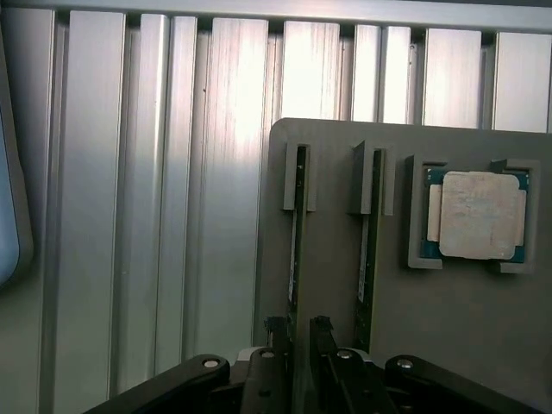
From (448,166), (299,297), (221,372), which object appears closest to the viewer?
(221,372)

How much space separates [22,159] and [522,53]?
284mm

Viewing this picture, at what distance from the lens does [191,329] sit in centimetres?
18.8

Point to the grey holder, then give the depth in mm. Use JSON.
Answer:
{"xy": [449, 337], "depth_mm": 181}

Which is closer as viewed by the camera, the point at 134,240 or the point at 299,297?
the point at 299,297

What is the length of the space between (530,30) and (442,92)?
0.202 feet

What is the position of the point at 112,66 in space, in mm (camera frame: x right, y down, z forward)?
(-90, -80, 187)

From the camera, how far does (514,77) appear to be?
7.40 inches

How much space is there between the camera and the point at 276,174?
183 mm

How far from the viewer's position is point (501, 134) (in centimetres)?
18.2

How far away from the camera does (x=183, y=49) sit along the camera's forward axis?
18.9 cm

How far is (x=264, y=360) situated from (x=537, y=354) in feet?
0.553

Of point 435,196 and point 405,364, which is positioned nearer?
point 405,364

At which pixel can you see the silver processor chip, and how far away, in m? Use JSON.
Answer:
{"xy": [479, 215], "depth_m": 0.168}

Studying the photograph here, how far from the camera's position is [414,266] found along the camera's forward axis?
0.563ft

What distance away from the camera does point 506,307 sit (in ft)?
0.593

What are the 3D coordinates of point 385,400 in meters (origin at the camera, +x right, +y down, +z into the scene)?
(0.026, 0.045, 0.079)

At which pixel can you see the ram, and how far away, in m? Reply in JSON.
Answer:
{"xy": [296, 241], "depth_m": 0.173}

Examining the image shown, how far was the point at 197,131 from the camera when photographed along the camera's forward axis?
18.9 centimetres

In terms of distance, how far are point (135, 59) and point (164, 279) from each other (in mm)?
125
